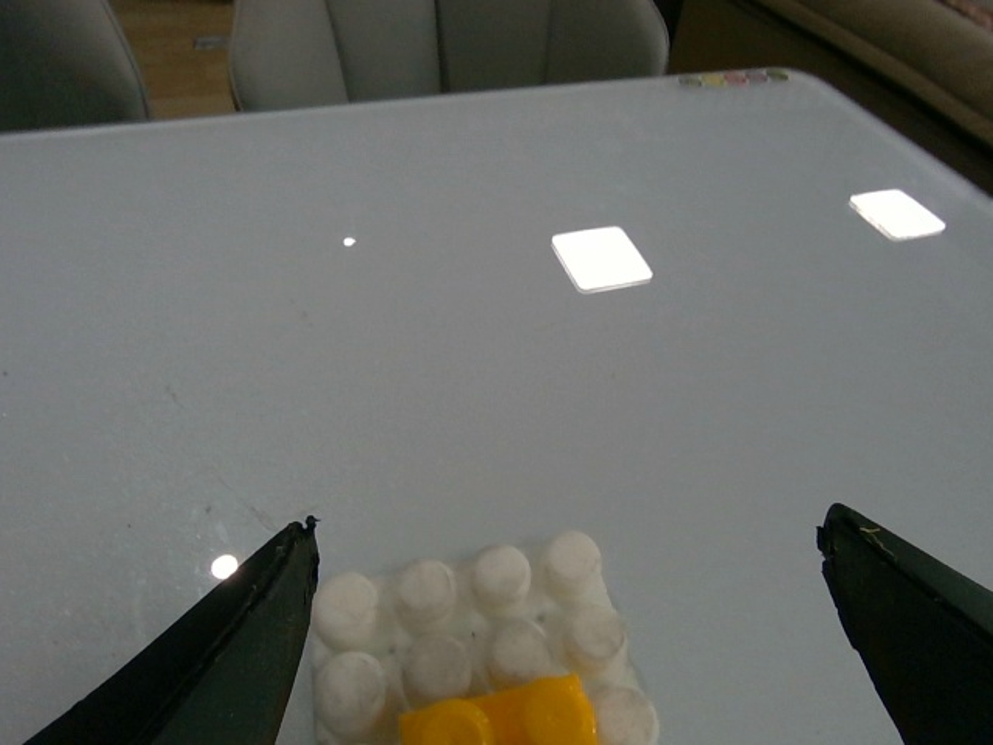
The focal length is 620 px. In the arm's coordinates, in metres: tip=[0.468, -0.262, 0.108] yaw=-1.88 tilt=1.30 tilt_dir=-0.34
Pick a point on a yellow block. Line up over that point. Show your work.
Yellow block: at (497, 717)
Going straight down, the gripper lands at: (472, 725)
Offset right in the image: about 0.008 m
Offset up in the image: about 0.004 m
Image right, in the arm's axes = (cos(yaw), sin(yaw)) = (cos(-1.88), sin(-1.88)) = (-0.304, -0.953)
Image up, in the arm's axes = (-sin(yaw), cos(yaw)) = (0.953, -0.304)
Move = offset right * image right + offset up * image up = 0.008 * (-0.304, -0.953) + 0.004 * (0.953, -0.304) = (0.001, -0.009) m
Goal = tip + move = (0.468, -0.262) + (0.001, -0.009) = (0.469, -0.271) m
Distance to move = sqrt(0.001^2 + (-0.009)^2) = 0.009 m
Lined up before moving (within 0.02 m)? 0.009 < 0.02, so yes
